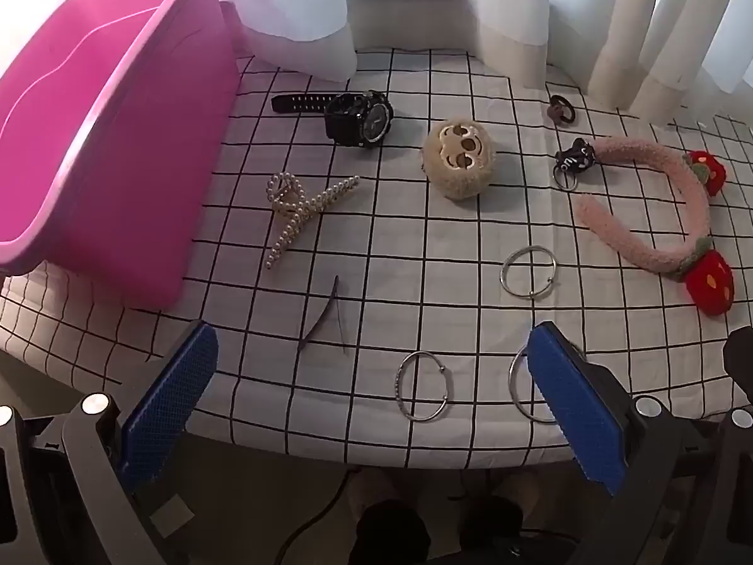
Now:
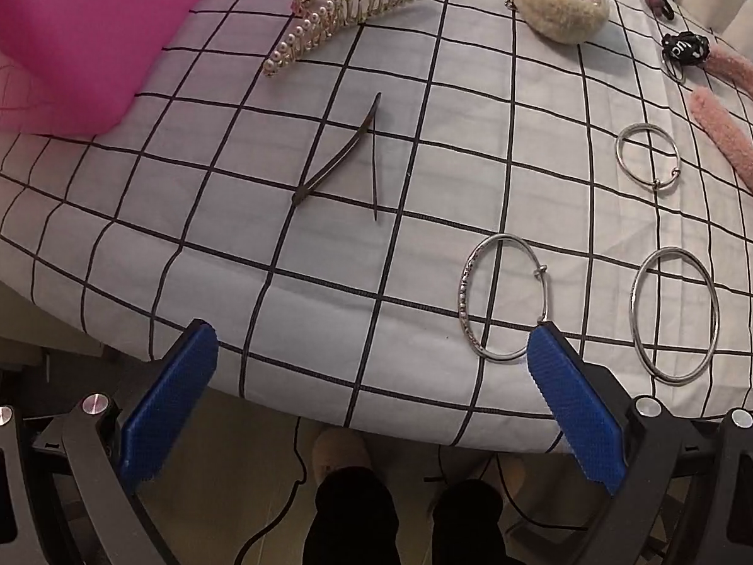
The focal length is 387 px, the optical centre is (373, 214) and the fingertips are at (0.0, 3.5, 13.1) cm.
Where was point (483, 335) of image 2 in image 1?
[411, 408]
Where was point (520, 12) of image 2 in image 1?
[430, 179]
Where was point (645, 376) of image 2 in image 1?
[526, 421]
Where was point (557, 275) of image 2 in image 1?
[455, 369]
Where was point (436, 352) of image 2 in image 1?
[386, 420]
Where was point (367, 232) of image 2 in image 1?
[341, 361]
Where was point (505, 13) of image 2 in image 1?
[421, 178]
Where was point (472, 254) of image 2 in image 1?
[401, 365]
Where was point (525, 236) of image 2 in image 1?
[433, 350]
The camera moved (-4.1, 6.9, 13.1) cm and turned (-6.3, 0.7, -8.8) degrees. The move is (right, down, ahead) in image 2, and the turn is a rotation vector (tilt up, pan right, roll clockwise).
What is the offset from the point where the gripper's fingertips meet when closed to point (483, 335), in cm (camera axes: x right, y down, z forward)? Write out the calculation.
Same point in image 1: (411, 408)
Lens distortion: large, but it mostly cancels out here
Corrected for the turn = (411, 408) rotated by (6.3, -0.7, 8.8) degrees = (379, 360)
Disparity in x = 379 - 483 = -104 px
Pixels from centre = 379 - 373 = 6 px
Depth = (focal length * move right - pixels from centre * move ahead) / disparity = (387 * (-4.1) - 6 * 13.1) / (-104) = (-1586.7 - 78.6) / (-104) = -1665.3 / (-104) = 16.0 cm
Right of the camera ≈ 4.9 cm
Down from the camera ≈ 5.4 cm
Offset = (right, down, depth) - fingertips = (4.9, 5.4, 16.0) - (0.0, 3.5, 13.1) = (4.9, 1.9, 2.9) cm
Between the fingers? no
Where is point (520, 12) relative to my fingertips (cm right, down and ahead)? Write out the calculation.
Same point in image 1: (430, 179)
Lens distortion: too large to triangulate
Depth by eye ≈ 21.4 cm
Right of the camera ≈ 9.6 cm
Down from the camera ≈ -13.1 cm
Offset = (right, down, depth) - fingertips = (9.6, -13.1, 21.4) - (0.0, 3.5, 13.1) = (9.6, -16.6, 8.3) cm
Between the fingers? no
